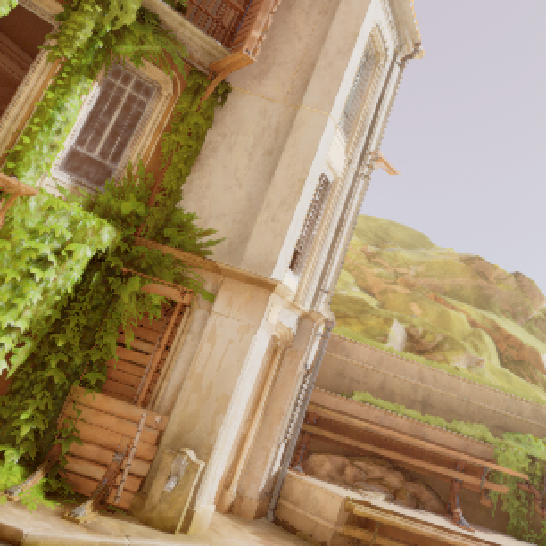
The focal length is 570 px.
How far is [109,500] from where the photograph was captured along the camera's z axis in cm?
1087

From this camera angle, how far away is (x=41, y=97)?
35.5 ft

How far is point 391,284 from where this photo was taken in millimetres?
27700

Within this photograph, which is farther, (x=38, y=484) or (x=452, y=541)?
(x=452, y=541)

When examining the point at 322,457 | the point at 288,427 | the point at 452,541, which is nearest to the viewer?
the point at 452,541

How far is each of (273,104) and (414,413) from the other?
355 inches

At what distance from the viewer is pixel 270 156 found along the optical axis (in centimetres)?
1221

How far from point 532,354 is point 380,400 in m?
12.2

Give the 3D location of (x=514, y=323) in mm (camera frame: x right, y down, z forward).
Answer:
(12150, 2447, 27492)

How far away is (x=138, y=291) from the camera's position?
11551 millimetres

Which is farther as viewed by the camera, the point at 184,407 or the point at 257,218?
the point at 257,218

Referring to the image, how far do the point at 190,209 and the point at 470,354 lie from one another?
13339mm

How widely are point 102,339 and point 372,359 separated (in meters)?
7.98

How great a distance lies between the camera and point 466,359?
20.8 metres

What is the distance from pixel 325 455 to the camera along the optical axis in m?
14.6

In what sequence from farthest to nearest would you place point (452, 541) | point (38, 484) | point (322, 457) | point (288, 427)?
point (322, 457) → point (288, 427) → point (452, 541) → point (38, 484)

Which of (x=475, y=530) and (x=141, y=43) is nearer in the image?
(x=141, y=43)

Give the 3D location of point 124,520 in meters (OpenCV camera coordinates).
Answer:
(-2.30, 3.93, 10.37)

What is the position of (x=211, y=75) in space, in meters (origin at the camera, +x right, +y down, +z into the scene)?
(-1.29, -4.40, 12.44)

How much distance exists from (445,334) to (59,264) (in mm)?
14864

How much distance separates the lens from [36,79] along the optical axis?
35.7 ft

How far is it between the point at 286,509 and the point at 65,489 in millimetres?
4797

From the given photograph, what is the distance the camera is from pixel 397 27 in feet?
48.1
